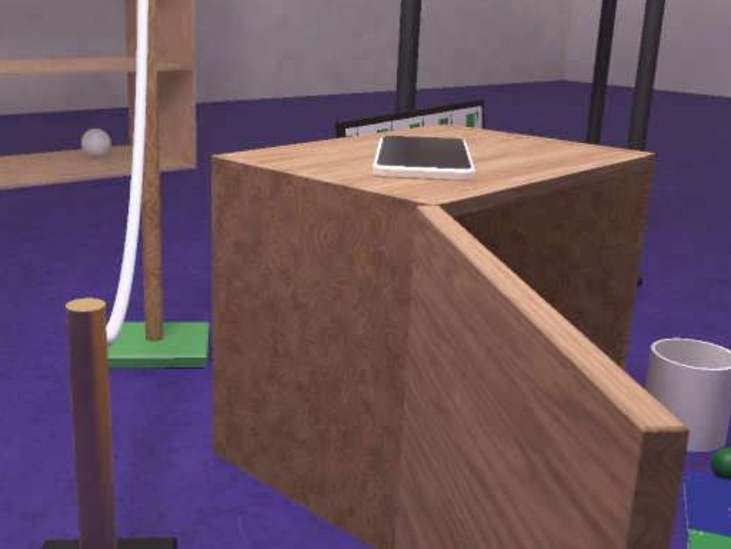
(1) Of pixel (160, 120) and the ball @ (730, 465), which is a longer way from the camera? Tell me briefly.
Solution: Pixel (160, 120) is more distant.
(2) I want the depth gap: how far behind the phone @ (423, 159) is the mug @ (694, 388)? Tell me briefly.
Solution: 14.2cm farther.
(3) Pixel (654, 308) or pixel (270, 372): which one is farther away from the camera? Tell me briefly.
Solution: Pixel (654, 308) is further.
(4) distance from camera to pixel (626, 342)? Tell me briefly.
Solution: Looks like 77.9cm.
